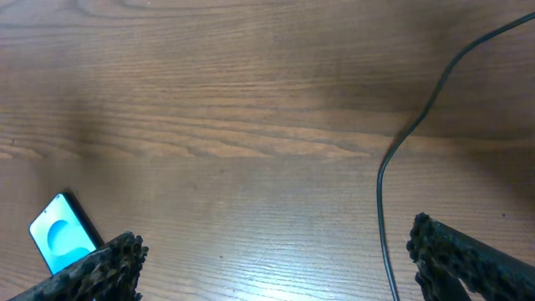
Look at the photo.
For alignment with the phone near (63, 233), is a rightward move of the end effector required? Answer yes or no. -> No.
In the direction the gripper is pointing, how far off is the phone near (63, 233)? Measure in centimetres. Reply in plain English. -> Looking down the gripper's axis, the fingertips are behind the phone near (63, 233) by 19.8 cm.
